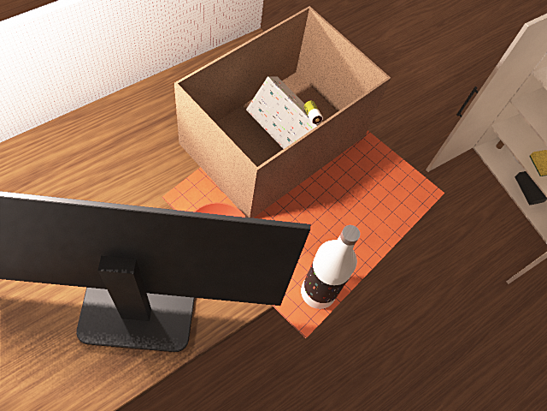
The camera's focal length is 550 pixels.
I want to know how far the bottle at <331, 269> is from the camera. In cm, please.
97.8 centimeters
how far away is the monitor at <144, 263> from the camera in this shot
In cm, please.
88.6 centimeters
Which is closer to the camera if you compare the box at <280, 112> and the point at <478, 360>?
the box at <280, 112>
The monitor at <144, 263> is how far from the point at <478, 360>, in cm?
162.0 centimeters
How far into the scene is the battery at <313, 112>, counting from the camera, in cm?
118.7 centimeters
If you stretched a string from the battery at <313, 112> straight to the bottle at <331, 269>, how long would it be, in cm?
37.8 centimeters
